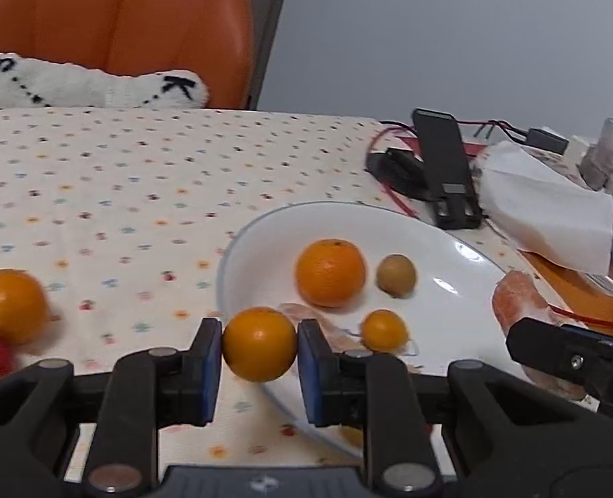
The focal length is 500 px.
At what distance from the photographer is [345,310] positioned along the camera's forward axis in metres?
0.303

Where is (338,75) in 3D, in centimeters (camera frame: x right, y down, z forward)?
(10.3, -52.1, 144.8)

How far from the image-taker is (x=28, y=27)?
0.638 metres

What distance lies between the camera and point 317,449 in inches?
8.82

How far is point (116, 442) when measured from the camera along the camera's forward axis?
6.9cm

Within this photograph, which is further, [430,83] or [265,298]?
[430,83]

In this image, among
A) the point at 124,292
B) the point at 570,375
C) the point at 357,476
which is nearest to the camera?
the point at 357,476

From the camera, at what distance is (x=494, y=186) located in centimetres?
44.9

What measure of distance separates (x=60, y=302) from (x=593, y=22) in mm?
960

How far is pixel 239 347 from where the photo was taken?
144mm

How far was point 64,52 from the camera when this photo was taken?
0.682 meters

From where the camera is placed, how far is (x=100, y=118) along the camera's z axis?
1.411ft

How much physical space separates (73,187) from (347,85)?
1.208 metres

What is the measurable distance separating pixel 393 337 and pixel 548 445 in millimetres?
207

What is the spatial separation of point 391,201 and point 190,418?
37.2 cm

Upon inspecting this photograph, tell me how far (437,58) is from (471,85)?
128mm

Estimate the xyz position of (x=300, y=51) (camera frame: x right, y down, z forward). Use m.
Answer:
(-0.013, -0.668, 1.613)

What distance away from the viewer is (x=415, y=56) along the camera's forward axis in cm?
117.5

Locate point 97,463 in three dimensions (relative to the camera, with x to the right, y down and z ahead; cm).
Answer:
(-2.9, 3.1, 6.3)

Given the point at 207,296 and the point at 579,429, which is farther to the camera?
the point at 207,296

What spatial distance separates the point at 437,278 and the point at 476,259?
0.031 metres

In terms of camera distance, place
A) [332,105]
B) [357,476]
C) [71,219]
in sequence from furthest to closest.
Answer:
[332,105]
[71,219]
[357,476]

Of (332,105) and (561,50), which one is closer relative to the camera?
(561,50)
